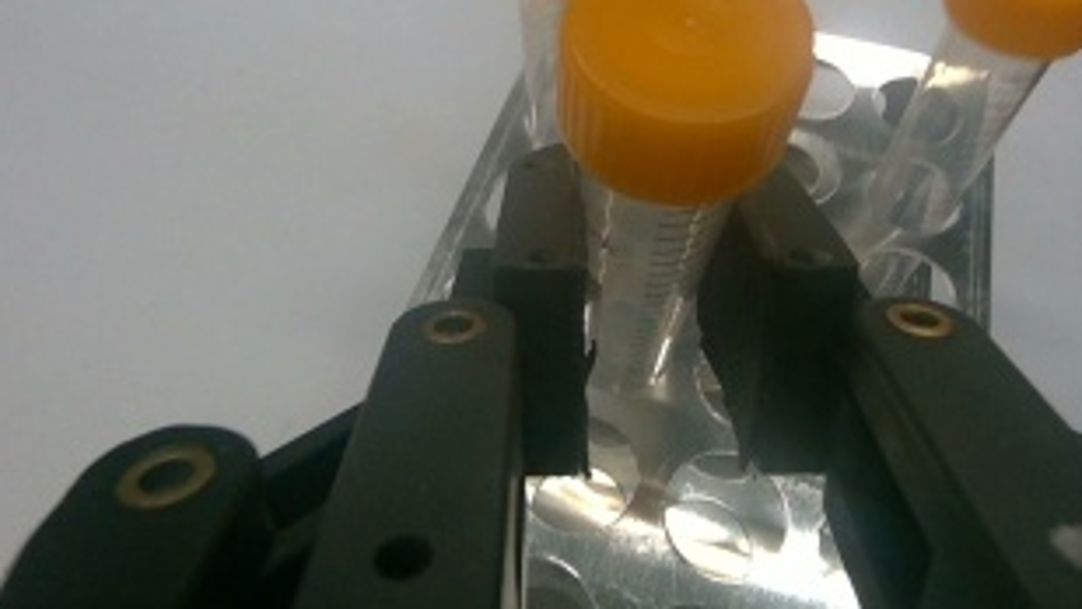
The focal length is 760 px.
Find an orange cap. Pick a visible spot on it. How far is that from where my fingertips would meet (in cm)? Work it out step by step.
Where the fingertips would meet: at (647, 261), depth ≈ 11.2 cm
Orange cap: at (688, 33), depth ≈ 6.3 cm
Forward = object depth − fingertip depth = 6.3 − 11.2 = -4.9 cm
Right of the fingertips ≈ -0.1 cm
Down from the fingertips ≈ -2.2 cm
Straight-line distance = √(forward² + right² + down²) = √((-4.9)² + (-0.1)² + (-2.2)²) = 5.4 cm
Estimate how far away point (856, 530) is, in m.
0.07
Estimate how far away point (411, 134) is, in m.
0.25
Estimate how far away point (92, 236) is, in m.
0.23
